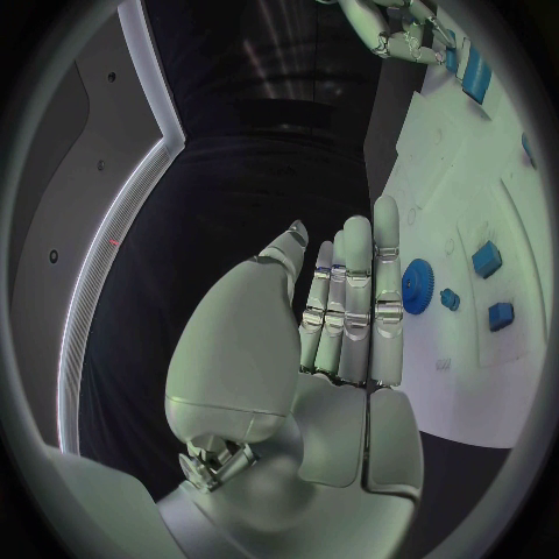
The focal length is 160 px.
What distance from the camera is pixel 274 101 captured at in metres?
0.86

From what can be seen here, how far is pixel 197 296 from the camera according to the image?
2.432 feet

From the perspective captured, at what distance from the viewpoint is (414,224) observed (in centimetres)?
19.7

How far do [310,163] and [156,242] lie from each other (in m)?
1.11

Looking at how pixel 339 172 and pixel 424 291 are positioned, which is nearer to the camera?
pixel 424 291

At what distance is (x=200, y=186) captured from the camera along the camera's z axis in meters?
0.95

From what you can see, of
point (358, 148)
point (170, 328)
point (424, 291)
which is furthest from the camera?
point (358, 148)

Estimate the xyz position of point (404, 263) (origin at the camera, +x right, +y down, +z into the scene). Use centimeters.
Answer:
(20.4, -2.1, 21.7)

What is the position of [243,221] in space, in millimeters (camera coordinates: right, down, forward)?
(-208, -256, 837)

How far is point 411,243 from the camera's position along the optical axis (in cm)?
20.1

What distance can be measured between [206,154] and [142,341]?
1.19 meters

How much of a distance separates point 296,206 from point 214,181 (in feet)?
1.94

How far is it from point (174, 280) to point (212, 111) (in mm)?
1130

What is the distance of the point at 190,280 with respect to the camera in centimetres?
77.0

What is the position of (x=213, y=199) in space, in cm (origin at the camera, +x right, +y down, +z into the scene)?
(-43.0, -40.6, 90.4)

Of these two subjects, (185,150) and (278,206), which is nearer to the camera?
(278,206)

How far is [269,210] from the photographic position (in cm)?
84.5

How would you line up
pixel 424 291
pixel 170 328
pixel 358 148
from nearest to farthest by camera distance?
pixel 424 291
pixel 170 328
pixel 358 148

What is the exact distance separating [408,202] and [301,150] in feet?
3.19

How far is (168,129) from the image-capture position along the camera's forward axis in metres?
1.01

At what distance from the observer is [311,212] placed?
82.4cm

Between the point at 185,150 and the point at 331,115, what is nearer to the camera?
the point at 331,115

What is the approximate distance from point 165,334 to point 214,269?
0.40 m
